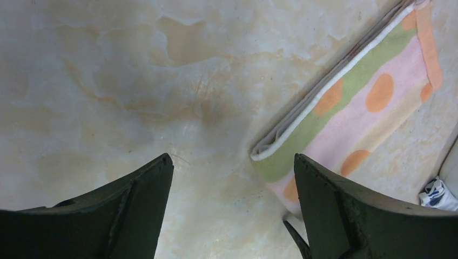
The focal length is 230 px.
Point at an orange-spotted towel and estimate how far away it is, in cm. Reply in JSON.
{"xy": [385, 78], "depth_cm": 25.2}
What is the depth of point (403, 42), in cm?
24.0
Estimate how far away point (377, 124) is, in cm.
27.1
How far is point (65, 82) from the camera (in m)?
0.126
